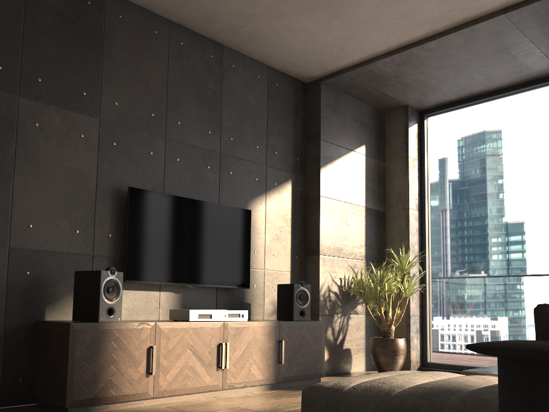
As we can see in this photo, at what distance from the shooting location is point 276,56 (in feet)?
17.3

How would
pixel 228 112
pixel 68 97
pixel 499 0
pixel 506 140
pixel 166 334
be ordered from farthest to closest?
pixel 506 140 > pixel 228 112 > pixel 499 0 > pixel 68 97 > pixel 166 334

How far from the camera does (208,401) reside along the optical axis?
11.9 ft

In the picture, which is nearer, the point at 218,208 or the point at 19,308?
the point at 19,308

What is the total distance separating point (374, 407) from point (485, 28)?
12.3 feet

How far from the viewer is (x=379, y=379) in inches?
85.8

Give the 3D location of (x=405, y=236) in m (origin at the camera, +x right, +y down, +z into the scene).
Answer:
(1.48, 0.35, 6.09)

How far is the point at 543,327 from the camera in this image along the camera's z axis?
5.20 feet

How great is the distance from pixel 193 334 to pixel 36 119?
1.83 meters

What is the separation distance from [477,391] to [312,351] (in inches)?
112

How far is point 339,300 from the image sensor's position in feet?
18.1

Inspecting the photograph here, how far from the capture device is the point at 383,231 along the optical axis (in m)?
6.25

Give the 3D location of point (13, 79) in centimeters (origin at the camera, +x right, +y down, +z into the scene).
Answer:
(-174, -84, 362)

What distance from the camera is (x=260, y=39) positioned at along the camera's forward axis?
16.3 ft

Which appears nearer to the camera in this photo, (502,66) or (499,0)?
(499,0)

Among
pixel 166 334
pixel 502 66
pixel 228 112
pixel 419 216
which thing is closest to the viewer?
pixel 166 334

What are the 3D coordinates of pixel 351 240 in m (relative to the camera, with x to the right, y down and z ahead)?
(0.84, 0.38, 5.79)

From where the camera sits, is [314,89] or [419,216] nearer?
[314,89]

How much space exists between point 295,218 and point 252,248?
70cm

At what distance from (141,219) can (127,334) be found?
102 centimetres

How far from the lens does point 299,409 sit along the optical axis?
11.2 feet

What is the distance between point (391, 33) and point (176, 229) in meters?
2.53

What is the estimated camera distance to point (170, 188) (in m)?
4.41
